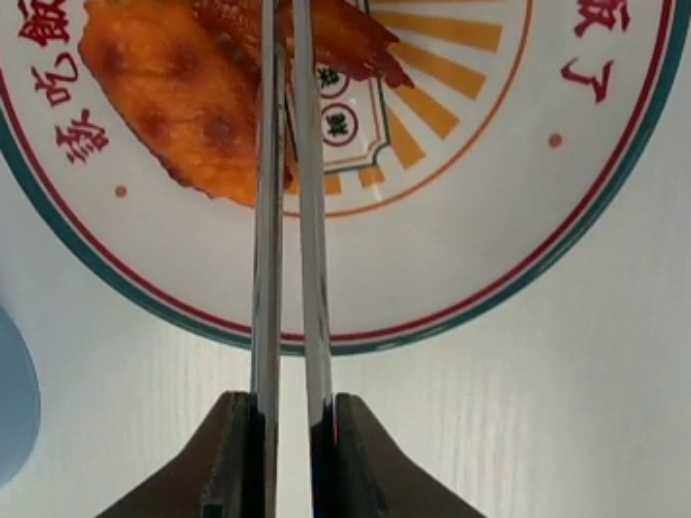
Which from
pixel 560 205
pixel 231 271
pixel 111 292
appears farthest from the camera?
pixel 111 292

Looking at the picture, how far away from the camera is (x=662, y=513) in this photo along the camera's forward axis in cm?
24.6

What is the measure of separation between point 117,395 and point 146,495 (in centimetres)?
18.9

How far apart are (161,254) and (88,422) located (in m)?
0.08

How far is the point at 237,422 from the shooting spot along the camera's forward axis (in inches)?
4.91

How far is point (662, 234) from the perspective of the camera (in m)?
0.23

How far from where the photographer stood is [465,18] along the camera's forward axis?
216mm

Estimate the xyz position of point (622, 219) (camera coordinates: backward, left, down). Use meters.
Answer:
(-0.227, -0.081, -0.011)

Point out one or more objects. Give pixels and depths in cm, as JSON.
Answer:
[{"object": "food", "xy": [182, 84], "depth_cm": 21.6}, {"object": "plate", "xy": [585, 172], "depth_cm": 21.0}]

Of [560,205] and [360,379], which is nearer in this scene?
[560,205]

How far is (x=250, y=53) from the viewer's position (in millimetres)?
219

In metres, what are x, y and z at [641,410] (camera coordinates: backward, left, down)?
(-0.239, -0.093, 0.048)

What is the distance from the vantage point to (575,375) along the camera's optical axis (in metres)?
0.24

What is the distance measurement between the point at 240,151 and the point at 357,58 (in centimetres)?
4.2

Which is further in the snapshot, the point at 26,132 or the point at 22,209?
the point at 22,209

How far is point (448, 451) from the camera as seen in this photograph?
0.830 feet

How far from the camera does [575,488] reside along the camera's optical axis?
9.79 inches

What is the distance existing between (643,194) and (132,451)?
0.19 meters
